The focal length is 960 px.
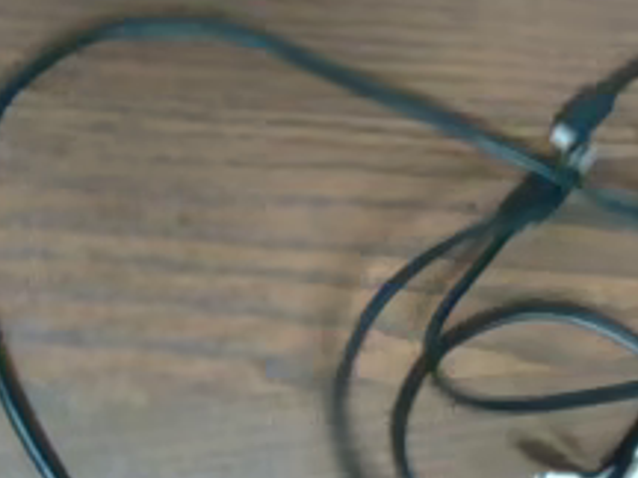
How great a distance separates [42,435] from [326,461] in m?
0.088

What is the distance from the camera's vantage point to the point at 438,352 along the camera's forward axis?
33.1 cm

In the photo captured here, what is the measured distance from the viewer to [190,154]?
1.060 feet

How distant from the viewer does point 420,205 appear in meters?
0.338

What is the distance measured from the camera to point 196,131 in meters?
0.325

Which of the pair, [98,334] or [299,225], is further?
[299,225]

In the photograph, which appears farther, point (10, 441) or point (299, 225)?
point (299, 225)

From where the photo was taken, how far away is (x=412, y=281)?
1.092 ft

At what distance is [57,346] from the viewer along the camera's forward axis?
0.304m

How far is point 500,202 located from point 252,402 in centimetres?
11.4

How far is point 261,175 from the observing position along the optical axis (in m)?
0.327

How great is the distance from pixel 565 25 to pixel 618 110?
0.125 feet

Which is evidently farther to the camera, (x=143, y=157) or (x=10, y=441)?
(x=143, y=157)

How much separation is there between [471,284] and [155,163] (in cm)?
11.3

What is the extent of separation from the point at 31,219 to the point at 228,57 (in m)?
0.082

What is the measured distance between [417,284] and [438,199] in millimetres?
32

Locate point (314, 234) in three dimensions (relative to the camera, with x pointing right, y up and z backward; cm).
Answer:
(0.0, 0.1, -32.8)

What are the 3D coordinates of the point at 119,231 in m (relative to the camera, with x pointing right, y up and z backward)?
(-0.061, 0.001, -0.314)

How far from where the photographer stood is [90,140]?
12.48 inches

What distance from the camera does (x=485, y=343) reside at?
1.100 feet

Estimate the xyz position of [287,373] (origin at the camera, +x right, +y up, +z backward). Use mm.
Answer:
(-9, -45, -318)
